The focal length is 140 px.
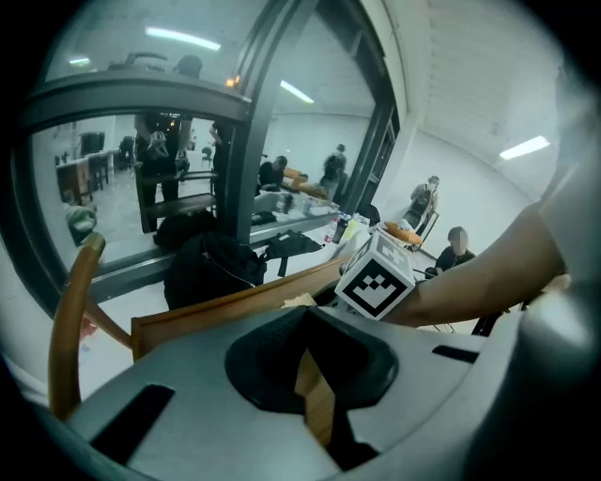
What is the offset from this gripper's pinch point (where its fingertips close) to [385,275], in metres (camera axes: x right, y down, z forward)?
(0.075, -0.015, 0.021)

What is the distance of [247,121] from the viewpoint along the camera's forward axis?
0.402 meters

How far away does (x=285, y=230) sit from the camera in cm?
102.3

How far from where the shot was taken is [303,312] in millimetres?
99

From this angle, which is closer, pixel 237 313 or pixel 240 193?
pixel 237 313

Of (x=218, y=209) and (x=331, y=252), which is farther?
(x=331, y=252)

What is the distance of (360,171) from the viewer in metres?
1.731

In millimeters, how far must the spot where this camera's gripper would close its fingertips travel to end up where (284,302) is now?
176

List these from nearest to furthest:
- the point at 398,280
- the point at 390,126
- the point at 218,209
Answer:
the point at 398,280 → the point at 218,209 → the point at 390,126

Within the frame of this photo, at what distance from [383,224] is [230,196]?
2.110m

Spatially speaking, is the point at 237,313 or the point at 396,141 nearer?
the point at 237,313

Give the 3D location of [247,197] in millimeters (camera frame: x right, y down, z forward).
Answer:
(-234, -170, 550)

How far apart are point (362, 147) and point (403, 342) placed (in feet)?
6.843

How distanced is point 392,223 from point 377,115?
1.489 metres

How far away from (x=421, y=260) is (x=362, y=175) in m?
2.265

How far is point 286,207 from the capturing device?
1389mm

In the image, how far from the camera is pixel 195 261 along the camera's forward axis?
42.6cm

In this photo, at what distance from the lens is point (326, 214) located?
1.678 metres

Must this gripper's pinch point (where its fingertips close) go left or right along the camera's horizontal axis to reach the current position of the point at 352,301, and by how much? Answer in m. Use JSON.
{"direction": "right", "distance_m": 0.047}

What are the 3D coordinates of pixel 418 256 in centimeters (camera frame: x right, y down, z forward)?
(254.7, 38.6, 265.3)

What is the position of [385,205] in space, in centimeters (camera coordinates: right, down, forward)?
(172.8, -71.2, 273.2)

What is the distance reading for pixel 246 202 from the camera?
55.8 centimetres

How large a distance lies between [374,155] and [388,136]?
574 millimetres

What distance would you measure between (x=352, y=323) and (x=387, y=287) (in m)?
0.086

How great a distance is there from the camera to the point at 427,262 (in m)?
2.510

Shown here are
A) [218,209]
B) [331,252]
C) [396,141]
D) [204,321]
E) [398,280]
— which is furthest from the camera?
[396,141]

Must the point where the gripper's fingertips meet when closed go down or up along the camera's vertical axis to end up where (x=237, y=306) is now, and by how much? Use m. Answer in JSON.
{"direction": "down", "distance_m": 0.067}
